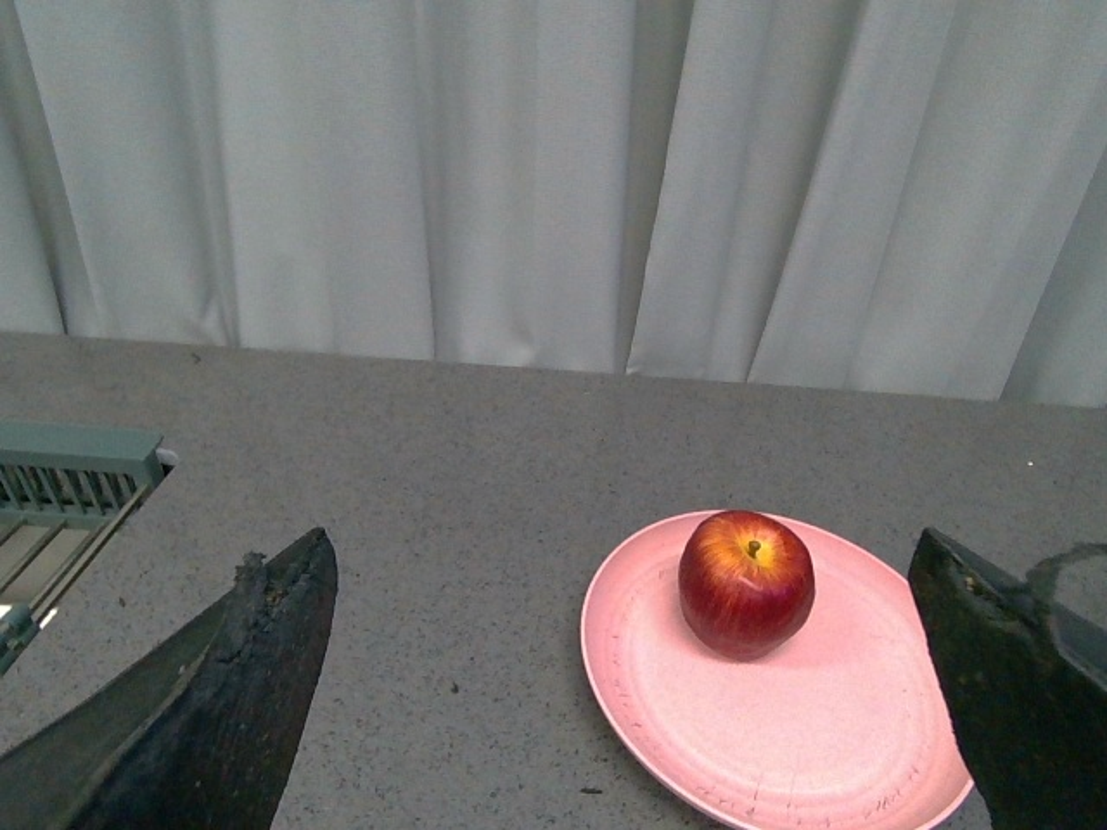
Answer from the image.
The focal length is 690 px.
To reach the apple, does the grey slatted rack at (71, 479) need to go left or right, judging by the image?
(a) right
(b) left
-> (a) right
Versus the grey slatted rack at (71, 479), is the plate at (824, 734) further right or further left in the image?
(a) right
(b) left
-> (a) right
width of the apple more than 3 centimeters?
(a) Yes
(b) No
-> (a) Yes
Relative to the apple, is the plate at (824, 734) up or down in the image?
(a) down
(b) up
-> (a) down
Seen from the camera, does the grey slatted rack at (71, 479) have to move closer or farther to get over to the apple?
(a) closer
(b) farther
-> (a) closer
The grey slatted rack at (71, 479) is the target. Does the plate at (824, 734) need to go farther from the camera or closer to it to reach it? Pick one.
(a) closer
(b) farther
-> (b) farther
